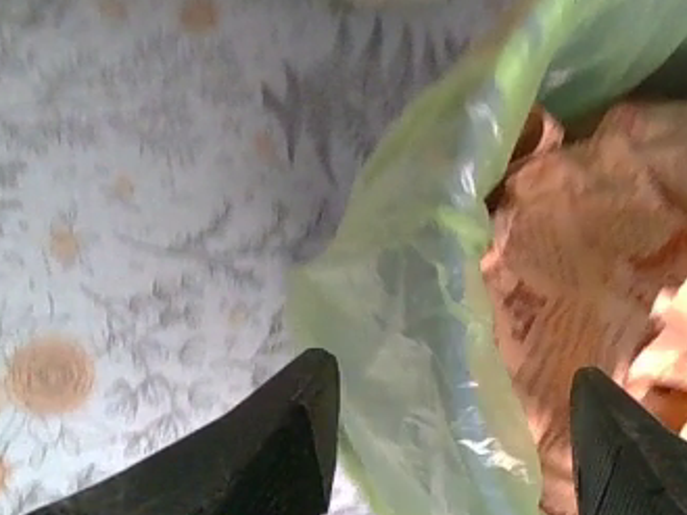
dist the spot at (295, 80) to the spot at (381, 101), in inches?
2.0 inches
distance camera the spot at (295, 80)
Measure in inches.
18.8 inches
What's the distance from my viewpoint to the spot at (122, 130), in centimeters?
45.7 centimeters
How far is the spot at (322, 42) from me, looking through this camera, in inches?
19.1 inches
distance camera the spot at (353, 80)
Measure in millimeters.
487 millimeters
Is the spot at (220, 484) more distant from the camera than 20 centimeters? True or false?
false
